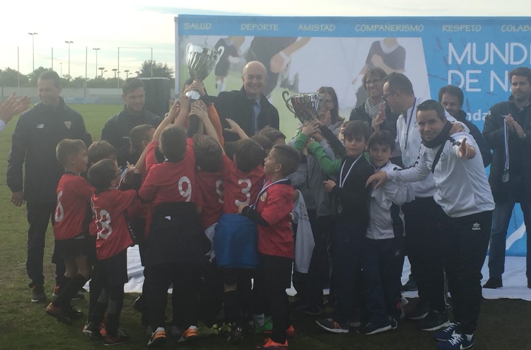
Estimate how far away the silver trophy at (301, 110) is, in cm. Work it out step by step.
Endpoints: (283, 99), (320, 99)
Real span: about 26.2 cm
Apparent span = 320 - 283 = 37 px
Focal length: about 590 px
Distance from the camera = focal length * real span / apparent span = 590 * 26.2 / 37 = 417.8 cm
